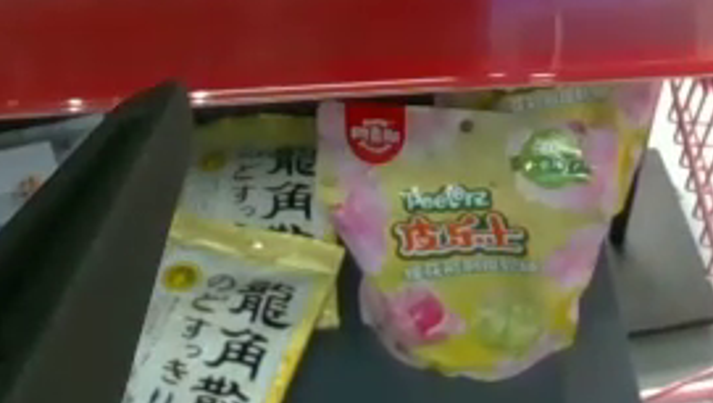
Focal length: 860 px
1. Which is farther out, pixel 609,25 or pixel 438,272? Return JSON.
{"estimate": "pixel 438,272"}
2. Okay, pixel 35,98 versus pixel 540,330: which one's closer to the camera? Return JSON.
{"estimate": "pixel 35,98"}
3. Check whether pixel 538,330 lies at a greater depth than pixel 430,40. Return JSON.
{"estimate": true}
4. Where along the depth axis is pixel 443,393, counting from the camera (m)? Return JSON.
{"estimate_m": 0.575}
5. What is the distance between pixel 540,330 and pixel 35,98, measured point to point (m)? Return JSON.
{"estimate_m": 0.382}
